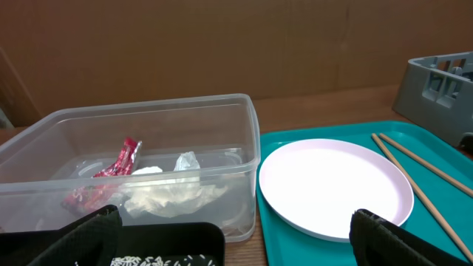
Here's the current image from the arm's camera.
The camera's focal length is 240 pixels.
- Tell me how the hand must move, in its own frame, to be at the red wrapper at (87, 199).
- Left by 0.147 metres, down by 0.090 metres and forward by 0.112 metres.
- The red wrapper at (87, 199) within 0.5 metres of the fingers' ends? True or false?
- True.
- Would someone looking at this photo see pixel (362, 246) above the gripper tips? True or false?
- False.
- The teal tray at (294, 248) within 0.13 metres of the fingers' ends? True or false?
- False.
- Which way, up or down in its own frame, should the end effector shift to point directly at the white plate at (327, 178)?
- Down.
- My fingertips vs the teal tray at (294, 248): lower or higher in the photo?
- Higher.
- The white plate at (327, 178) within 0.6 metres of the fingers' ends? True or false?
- True.
